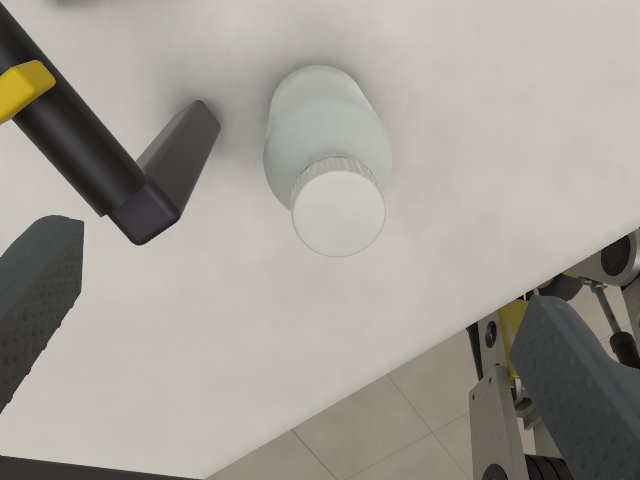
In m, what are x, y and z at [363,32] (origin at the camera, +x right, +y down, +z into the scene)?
(0.026, -0.125, 0.363)

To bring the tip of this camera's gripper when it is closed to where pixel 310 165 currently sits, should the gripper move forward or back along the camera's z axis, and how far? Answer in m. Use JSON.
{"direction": "forward", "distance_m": 0.074}

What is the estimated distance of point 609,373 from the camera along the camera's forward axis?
123mm

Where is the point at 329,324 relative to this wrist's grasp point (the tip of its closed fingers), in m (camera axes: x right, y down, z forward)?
(0.009, 0.049, 0.290)

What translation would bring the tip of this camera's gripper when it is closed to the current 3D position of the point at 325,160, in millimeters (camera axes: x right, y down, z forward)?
(4, -43, 71)

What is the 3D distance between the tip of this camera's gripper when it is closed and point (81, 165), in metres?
0.11

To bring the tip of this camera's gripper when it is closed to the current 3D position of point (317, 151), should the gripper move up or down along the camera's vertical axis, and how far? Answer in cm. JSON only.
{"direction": "up", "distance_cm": 4.9}

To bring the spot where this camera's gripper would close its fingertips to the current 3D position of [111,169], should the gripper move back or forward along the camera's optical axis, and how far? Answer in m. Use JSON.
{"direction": "forward", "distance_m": 0.064}

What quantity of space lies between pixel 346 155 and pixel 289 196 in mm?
36

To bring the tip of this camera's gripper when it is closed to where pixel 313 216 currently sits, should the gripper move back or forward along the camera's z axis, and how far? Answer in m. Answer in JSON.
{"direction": "forward", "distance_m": 0.063}

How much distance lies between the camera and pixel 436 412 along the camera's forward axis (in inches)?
62.90

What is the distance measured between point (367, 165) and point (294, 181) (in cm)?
3.1

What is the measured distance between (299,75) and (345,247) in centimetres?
15.5

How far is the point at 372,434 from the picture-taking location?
1.62 m

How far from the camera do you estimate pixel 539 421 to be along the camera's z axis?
0.74 meters

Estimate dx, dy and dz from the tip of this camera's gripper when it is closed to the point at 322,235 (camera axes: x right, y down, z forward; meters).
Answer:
(0.003, -0.015, 0.066)

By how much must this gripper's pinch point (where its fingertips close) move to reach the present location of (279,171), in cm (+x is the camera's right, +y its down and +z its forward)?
(-1.5, -4.3, 11.0)

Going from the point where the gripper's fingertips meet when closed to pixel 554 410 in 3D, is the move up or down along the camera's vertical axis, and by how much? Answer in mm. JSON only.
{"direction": "down", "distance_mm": 25}

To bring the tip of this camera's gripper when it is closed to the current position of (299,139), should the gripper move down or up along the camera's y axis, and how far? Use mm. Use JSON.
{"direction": "up", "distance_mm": 55}

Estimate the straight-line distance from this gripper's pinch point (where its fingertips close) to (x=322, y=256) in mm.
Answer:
268
